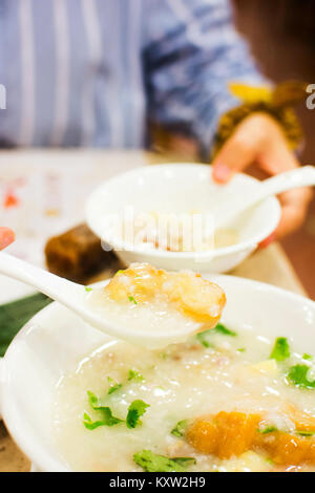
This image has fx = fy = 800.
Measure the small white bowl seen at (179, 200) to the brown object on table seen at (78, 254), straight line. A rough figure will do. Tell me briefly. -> Roughly 7 cm in a straight line.
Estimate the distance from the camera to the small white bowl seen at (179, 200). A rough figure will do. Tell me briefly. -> It's 48 cm away.
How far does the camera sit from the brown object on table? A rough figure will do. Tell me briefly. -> Looks like 45 cm.
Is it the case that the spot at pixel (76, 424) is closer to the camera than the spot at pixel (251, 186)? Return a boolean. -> True
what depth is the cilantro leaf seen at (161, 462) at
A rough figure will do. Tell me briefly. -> 33 cm from the camera.
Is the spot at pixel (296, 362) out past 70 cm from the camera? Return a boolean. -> False
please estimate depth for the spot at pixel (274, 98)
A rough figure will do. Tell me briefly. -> That's 49 cm.
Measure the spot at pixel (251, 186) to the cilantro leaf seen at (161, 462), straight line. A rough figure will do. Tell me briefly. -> Approximately 20 cm.
